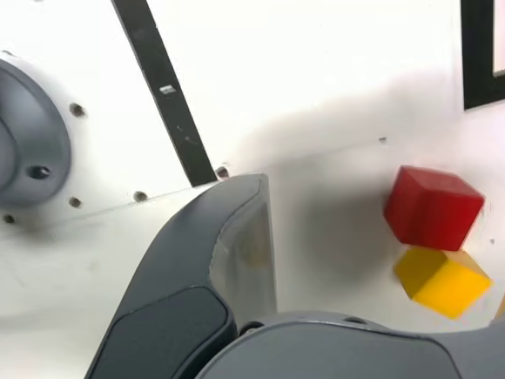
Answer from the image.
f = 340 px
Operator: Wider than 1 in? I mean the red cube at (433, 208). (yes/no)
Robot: yes
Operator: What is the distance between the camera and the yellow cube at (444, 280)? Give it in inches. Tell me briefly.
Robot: The camera sees the yellow cube at (444, 280) at a depth of 8.9 in.
